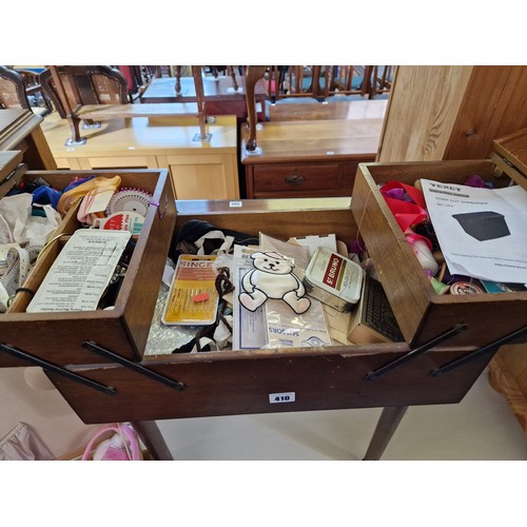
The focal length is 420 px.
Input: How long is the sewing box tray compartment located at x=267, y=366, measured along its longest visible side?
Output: 48.3 centimeters
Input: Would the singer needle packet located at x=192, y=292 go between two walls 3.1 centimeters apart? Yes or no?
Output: no
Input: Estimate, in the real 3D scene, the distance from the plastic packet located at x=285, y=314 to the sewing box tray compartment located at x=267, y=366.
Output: 8.7 centimeters
